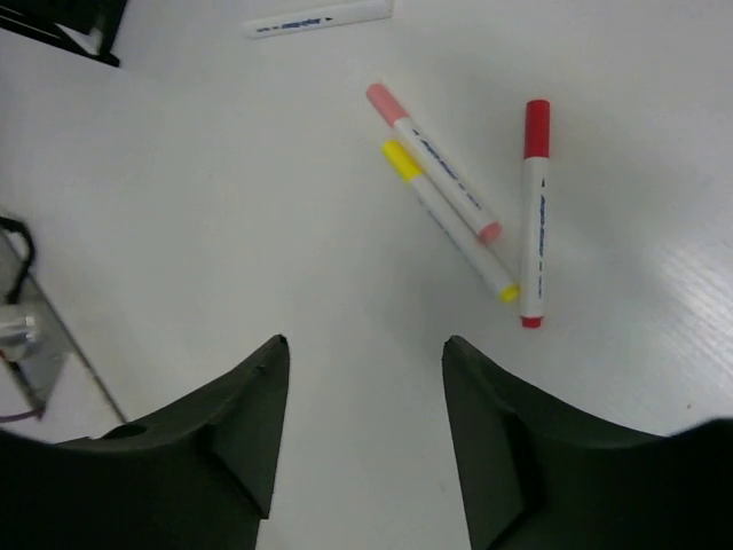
Wedging a spacer between the red marker near (534, 212) and the white pen near (318, 18), should it be placed just right or left of the red marker near (534, 212) in the image?

left

Would a small rightward step of the gripper, as seen by the wrist camera, shrink its side-to-side gap to the yellow marker near (449, 221)?

yes

Ranking the objects by how close they appear to the image's bottom edge, closest first, does the white pen near (318, 18) rank above the yellow marker near (449, 221)?

no

Is the left half of the image free of the red marker near (534, 212)?

yes

